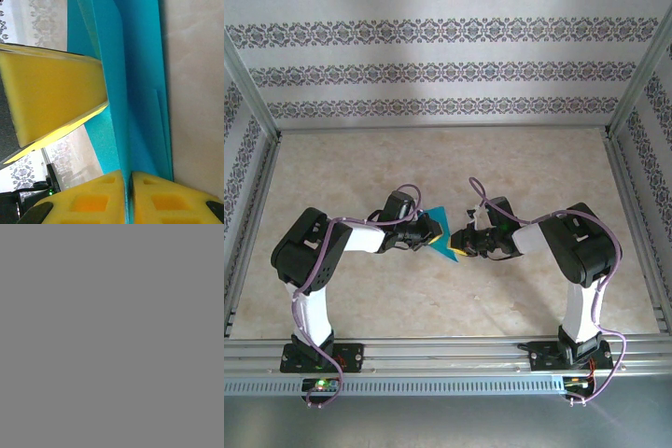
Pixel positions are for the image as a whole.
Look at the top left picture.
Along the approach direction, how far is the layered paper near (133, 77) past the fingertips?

Looks like 1.7 cm.

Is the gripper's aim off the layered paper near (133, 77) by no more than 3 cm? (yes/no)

no

